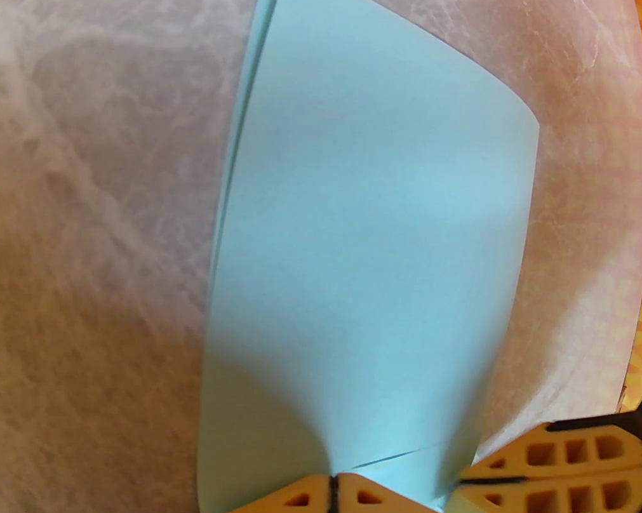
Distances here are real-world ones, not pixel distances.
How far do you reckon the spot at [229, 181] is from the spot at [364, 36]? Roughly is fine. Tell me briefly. Looks like 4 cm.
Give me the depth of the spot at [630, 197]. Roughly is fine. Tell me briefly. That's 27 cm.
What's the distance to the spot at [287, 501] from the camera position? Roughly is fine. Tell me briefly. Approximately 7 cm.
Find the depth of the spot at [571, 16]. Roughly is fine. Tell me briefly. Its depth is about 16 cm.
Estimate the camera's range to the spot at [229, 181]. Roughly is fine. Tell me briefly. About 6 cm from the camera.
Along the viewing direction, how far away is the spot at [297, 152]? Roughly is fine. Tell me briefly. Estimated at 7 cm.
